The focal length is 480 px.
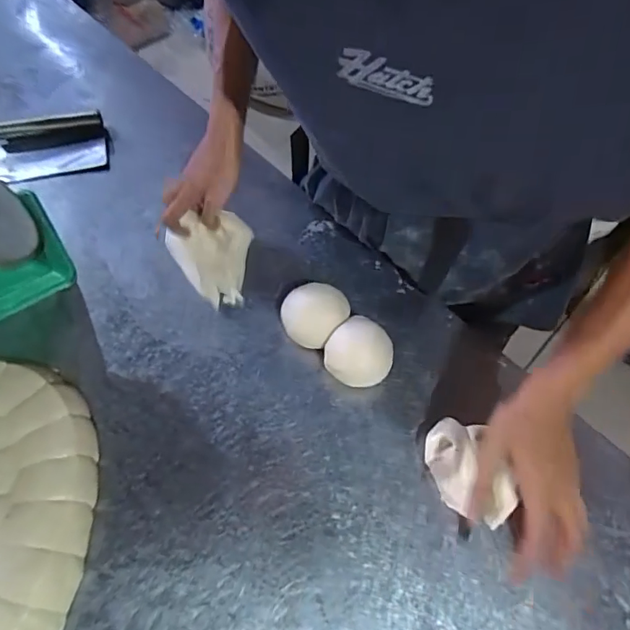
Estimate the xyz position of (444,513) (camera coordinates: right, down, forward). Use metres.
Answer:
(0.137, 0.210, 0.503)

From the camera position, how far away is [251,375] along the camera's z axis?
22.23 inches

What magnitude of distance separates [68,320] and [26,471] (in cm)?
20.7

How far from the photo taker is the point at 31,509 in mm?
443

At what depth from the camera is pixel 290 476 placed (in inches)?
20.14

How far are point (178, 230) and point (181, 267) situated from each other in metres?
0.047

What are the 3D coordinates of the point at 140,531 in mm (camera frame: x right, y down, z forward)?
(-175, 217, 476)

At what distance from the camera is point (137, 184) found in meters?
0.672

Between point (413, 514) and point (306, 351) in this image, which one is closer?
point (413, 514)

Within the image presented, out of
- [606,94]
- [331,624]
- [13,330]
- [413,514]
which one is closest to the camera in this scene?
[606,94]

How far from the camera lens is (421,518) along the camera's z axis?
501 millimetres

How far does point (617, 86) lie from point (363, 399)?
0.390 meters

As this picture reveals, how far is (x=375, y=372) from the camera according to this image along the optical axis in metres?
0.520

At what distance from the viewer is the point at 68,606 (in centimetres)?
43.6

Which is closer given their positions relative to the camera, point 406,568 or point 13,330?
point 406,568

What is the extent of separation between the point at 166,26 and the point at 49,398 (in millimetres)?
1903

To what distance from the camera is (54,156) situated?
68.1 centimetres

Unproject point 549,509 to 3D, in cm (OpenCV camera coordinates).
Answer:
(20.3, 16.8, 41.1)

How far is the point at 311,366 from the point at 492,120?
35.5 centimetres

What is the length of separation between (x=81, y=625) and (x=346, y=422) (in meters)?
0.318

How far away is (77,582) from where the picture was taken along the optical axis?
0.445 metres

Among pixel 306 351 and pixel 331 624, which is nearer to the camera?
pixel 331 624

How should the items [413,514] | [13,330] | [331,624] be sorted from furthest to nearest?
[13,330] > [413,514] > [331,624]
